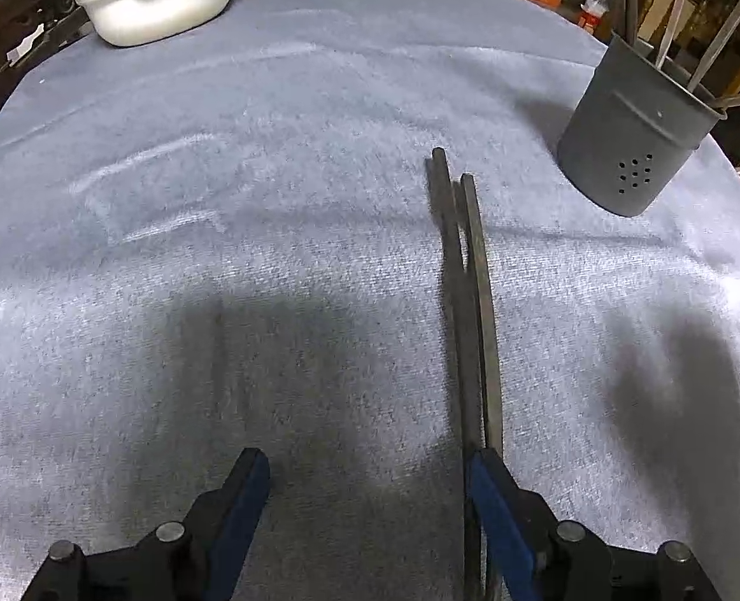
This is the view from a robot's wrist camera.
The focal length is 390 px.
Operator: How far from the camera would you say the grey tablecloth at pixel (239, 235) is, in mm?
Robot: It's about 162 mm away.
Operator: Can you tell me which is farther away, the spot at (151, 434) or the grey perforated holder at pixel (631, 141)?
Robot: The grey perforated holder at pixel (631, 141) is further away.
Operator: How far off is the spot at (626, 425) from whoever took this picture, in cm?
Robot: The camera is 13.7 cm from the spot at (626, 425).
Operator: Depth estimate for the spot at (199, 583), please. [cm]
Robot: 5.5 cm.
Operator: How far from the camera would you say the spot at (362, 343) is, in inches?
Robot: I'd say 5.6 in.
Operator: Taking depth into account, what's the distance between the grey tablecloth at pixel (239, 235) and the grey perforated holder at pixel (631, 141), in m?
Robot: That's roughly 0.205 m.
